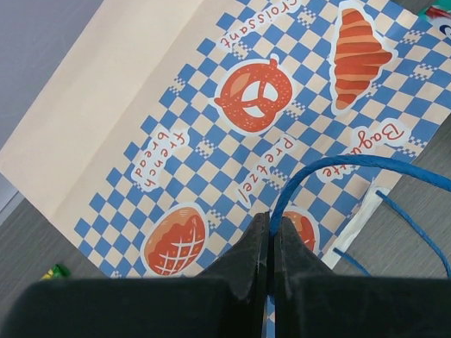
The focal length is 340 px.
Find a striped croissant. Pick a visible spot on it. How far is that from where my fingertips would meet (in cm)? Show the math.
Where the fingertips would meet: at (269, 221), depth ≈ 14.9 cm
Striped croissant: at (359, 58), depth ≈ 22.8 cm
Ahead = object depth − fingertip depth = 22.8 − 14.9 = 7.9 cm
Right of the fingertips ≈ 5.9 cm
Down from the fingertips ≈ -10.1 cm
Distance = √(ahead² + right² + down²) = √(7.9² + 5.9² + (-10.1)²) = 14.1 cm
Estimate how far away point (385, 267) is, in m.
0.355
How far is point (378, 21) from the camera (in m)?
0.230
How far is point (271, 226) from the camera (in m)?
0.127
